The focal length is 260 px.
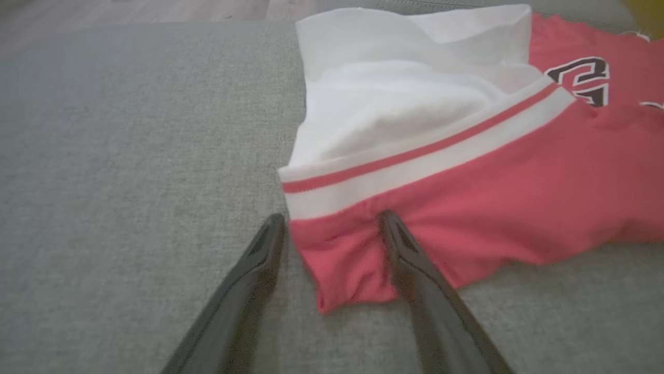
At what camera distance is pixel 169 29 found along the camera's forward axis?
0.703 feet

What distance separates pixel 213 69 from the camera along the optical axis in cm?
16.8

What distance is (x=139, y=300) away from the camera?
0.082 metres

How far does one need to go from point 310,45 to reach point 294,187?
3.47 inches

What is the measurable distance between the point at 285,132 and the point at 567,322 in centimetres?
13.8

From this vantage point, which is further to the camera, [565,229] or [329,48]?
[329,48]

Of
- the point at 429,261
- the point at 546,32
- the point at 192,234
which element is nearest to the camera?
the point at 429,261

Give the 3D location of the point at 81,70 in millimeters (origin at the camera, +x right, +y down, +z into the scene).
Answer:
(-176, -82, 172)

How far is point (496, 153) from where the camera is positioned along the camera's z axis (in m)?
0.103

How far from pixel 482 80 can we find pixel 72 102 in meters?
0.229

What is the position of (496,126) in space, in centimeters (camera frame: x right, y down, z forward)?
(6.9, -2.6, 10.7)

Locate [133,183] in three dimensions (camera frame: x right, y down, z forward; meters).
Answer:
(-0.088, -0.002, 0.110)

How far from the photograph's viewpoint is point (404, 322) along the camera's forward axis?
0.268 ft

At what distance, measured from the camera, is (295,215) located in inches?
3.62

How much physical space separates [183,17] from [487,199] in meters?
1.362

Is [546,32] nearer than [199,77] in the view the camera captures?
No

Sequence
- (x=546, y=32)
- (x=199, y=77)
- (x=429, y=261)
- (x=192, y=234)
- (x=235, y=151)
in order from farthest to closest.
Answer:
(x=546, y=32)
(x=199, y=77)
(x=235, y=151)
(x=192, y=234)
(x=429, y=261)

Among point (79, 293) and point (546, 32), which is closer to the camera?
point (79, 293)

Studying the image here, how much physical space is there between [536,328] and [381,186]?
0.235ft

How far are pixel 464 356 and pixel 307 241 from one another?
0.183ft

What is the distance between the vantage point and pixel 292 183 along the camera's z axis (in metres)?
0.094

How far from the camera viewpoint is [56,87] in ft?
0.521

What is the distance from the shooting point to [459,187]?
0.324ft
